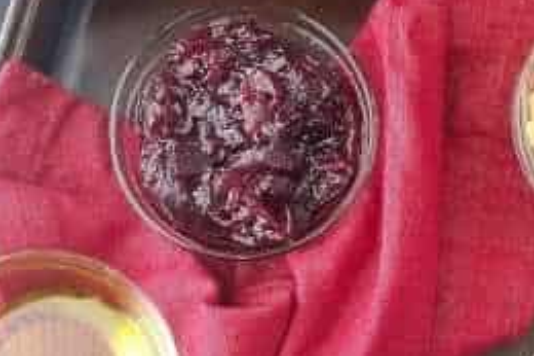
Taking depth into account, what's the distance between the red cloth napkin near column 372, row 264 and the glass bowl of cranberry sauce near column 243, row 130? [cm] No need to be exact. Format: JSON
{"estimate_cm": 6}
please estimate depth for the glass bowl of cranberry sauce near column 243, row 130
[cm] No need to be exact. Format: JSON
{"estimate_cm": 70}
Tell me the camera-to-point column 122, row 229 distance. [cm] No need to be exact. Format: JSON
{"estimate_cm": 73}
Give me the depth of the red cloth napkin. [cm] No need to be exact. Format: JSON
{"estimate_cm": 72}
